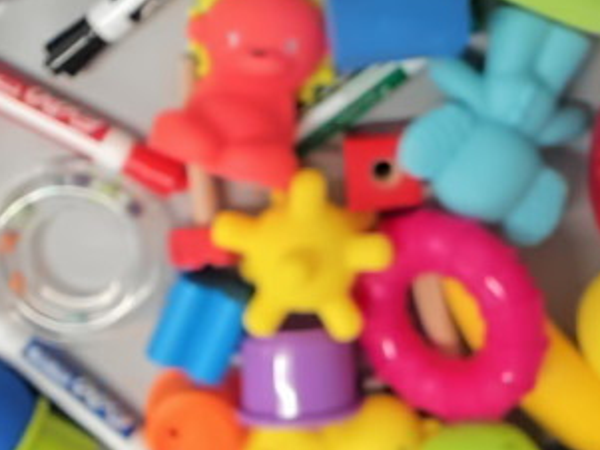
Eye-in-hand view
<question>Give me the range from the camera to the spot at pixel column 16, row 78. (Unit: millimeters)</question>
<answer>roughly 435 millimeters</answer>
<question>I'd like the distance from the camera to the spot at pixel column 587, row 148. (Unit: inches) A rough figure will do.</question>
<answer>roughly 17 inches</answer>
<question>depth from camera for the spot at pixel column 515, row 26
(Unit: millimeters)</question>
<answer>roughly 397 millimeters</answer>
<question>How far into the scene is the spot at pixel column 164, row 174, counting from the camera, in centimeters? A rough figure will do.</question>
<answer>roughly 44 centimeters</answer>
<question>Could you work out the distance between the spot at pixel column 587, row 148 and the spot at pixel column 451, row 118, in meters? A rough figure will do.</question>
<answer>roughly 0.08 meters</answer>
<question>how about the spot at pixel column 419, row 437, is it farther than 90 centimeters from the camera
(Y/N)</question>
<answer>N</answer>
